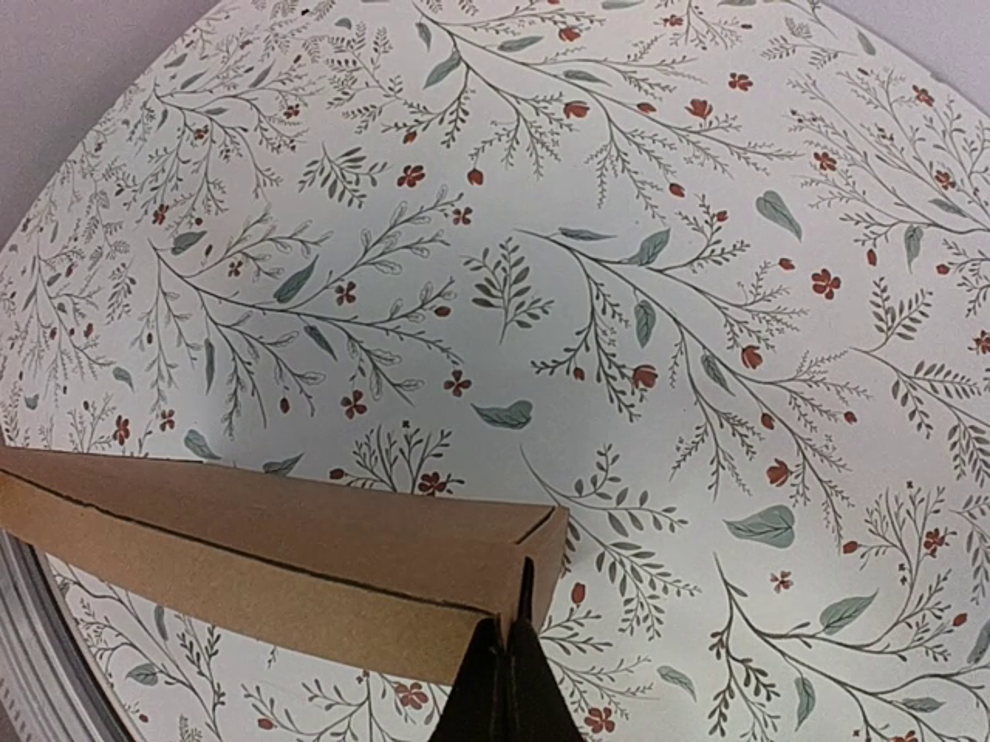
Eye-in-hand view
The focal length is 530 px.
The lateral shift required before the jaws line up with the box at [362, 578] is 0.03 m left.
